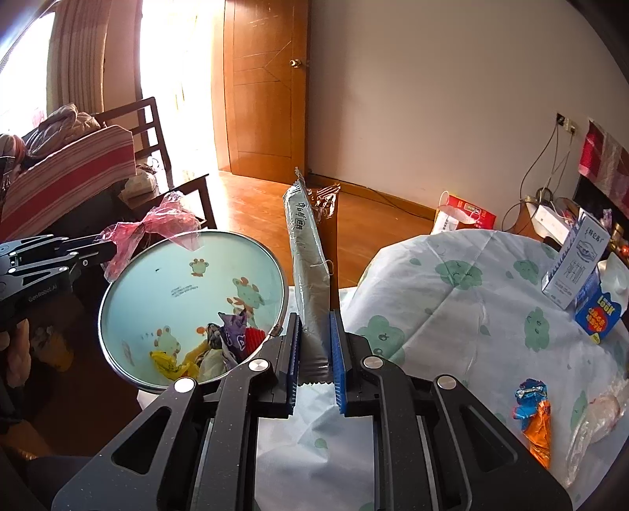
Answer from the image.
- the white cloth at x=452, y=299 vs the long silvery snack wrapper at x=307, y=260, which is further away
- the white cloth
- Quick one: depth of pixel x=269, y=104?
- 61.0 inches
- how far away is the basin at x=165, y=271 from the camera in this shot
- 12.0 inches
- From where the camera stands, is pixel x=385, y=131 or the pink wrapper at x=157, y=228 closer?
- the pink wrapper at x=157, y=228
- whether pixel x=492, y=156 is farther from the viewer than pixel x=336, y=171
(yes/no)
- no
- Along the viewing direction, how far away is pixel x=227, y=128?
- 73.6 inches
